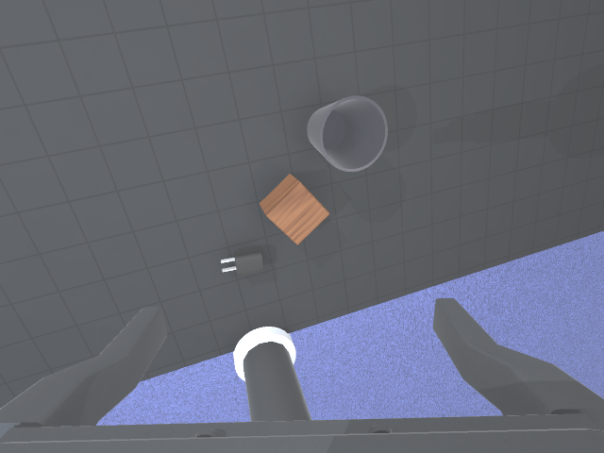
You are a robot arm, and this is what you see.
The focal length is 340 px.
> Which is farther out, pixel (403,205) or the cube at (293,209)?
Pixel (403,205)
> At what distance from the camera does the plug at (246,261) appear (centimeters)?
Approximately 42 centimetres
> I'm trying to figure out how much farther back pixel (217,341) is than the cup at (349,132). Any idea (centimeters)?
Approximately 6 centimetres
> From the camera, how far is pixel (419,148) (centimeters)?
Approximately 46 centimetres
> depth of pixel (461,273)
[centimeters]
Approximately 56 centimetres
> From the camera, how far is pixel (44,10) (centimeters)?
Approximately 31 centimetres
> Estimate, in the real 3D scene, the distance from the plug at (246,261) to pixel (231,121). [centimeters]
Approximately 17 centimetres
